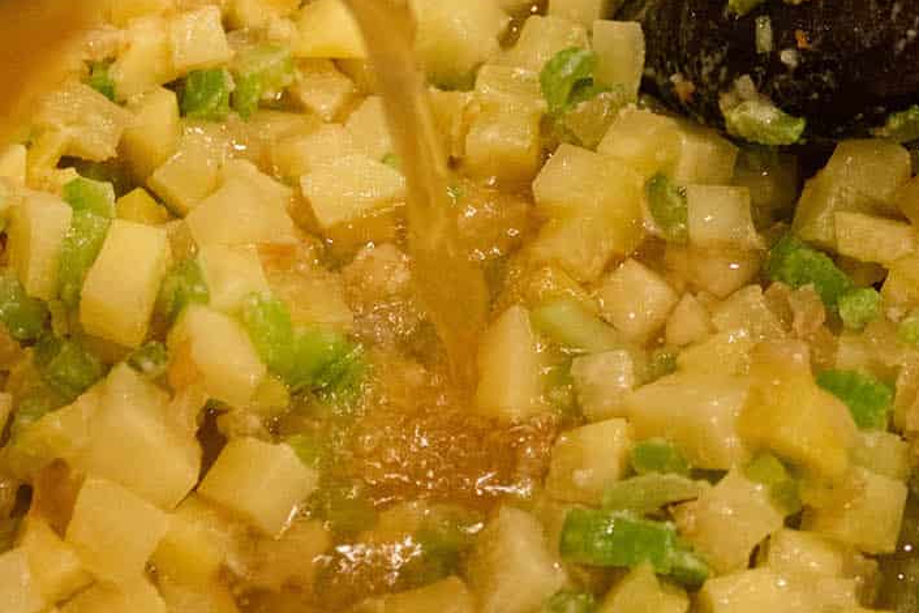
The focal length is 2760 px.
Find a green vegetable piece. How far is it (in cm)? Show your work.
Position in the image: (630, 545)
Opposite edges: (562, 526), (708, 565)
Size in pixels = √((708 - 562)² + (565 - 526)²) = 151 px
Actual size ≈ 2.3 cm
Distance from the camera = focal length × actual size / size in pixels = 2760 × 2.3 / 151 = 42.0 cm
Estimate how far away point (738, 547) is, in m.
0.423
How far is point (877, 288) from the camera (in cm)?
46.4
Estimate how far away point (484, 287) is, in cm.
46.8
